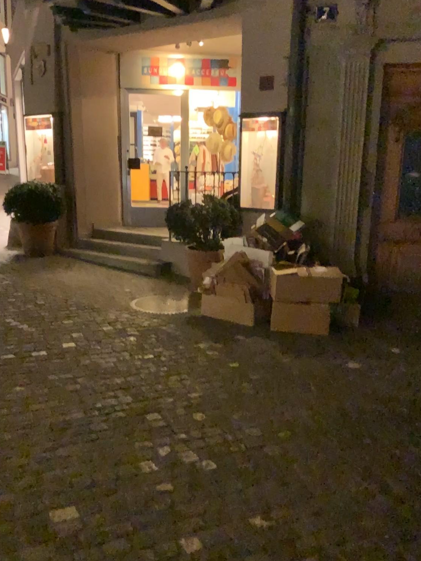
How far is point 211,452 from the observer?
2.98 meters

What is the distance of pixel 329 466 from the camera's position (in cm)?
291

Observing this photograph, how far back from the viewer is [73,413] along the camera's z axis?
3.36 metres

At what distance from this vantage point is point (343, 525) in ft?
7.90

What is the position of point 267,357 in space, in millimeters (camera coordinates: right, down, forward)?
(438, 594, 4564)

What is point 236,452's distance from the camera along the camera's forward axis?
118 inches

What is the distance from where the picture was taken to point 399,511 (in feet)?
8.33

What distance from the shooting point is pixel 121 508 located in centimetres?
245

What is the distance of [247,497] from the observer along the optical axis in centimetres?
258

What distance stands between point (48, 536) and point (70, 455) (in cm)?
66

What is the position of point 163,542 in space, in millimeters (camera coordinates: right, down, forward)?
(-179, 998, 2229)

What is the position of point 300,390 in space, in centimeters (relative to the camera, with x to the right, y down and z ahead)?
(60, 73, 391)

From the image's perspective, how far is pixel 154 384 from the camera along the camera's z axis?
385 centimetres
